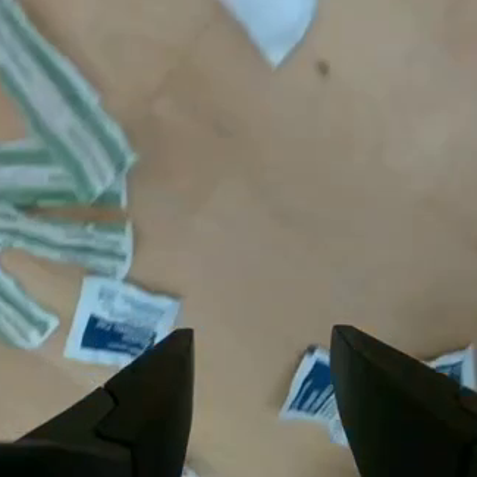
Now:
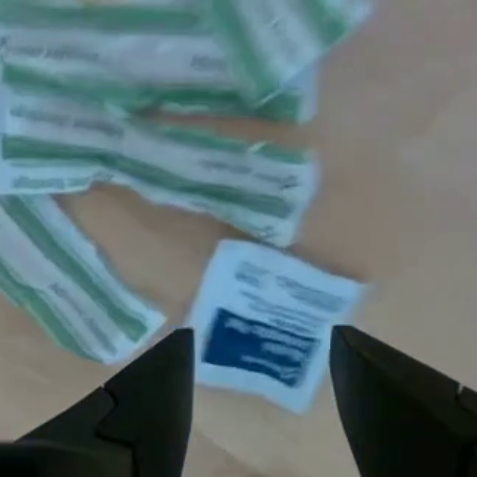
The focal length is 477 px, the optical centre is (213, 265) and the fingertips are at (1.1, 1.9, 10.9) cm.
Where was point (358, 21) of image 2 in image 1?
[134, 161]
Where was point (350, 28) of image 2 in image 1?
[129, 165]
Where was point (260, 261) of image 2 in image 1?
[111, 288]
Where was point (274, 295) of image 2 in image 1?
[123, 307]
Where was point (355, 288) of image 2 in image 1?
[173, 302]
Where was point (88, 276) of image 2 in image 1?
[11, 298]
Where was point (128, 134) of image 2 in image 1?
[19, 218]
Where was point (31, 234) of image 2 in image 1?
out of view
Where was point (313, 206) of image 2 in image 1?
[137, 256]
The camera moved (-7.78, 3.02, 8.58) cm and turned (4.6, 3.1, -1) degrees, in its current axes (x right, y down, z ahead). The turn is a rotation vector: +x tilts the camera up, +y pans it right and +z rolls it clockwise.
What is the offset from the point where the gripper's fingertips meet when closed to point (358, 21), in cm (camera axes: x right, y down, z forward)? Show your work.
In image 1: (134, 161)
Lens distortion: small
With the camera's turn undone = (134, 161) rotated by (-4.6, -3.1, 1) degrees = (110, 198)
Disparity in x = 110 - 358 = -248 px
Pixels from centre = 110 - 213 = -103 px
Depth = (focal length * move right - pixels from centre * move ahead) / disparity = (477 * (-7.78) - (-103) * 8.58) / (-248) = (-3711.06 - (-883.74)) / (-248) = -2827.32 / (-248) = 11.4 cm
Right of the camera = (x - centre x) * depth / focal length = (358 - 213) * 11.4 / 477 = 3.5 cm
Down from the camera = (y - centre y) * depth / focal length = (21 - 265) * 11.4 / 477 = -5.8 cm
Offset = (right, down, depth) - fingertips = (3.5, -5.8, 11.4) - (1.1, 1.9, 10.9) = (2.4, -7.7, 0.5) cm
Would the fingertips close on that exact spot? no
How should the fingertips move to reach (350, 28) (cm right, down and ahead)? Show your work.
In image 1: (129, 165)
Lens distortion: small
With the camera's turn undone = (129, 165) rotated by (-4.6, -3.1, 1) degrees = (105, 202)
Disparity in x = 105 - 350 = -245 px
Pixels from centre = 105 - 213 = -108 px
Depth = (focal length * move right - pixels from centre * move ahead) / disparity = (477 * (-7.78) - (-108) * 8.58) / (-245) = (-3711.06 - (-926.64)) / (-245) = -2784.42 / (-245) = 11.4 cm
Right of the camera = (x - centre x) * depth / focal length = (350 - 213) * 11.4 / 477 = 3.3 cm
Down from the camera = (y - centre y) * depth / focal length = (28 - 265) * 11.4 / 477 = -5.7 cm
Offset = (right, down, depth) - fingertips = (3.3, -5.7, 11.4) - (1.1, 1.9, 10.9) = (2.2, -7.6, 0.5) cm
Would the fingertips close on that exact spot? no
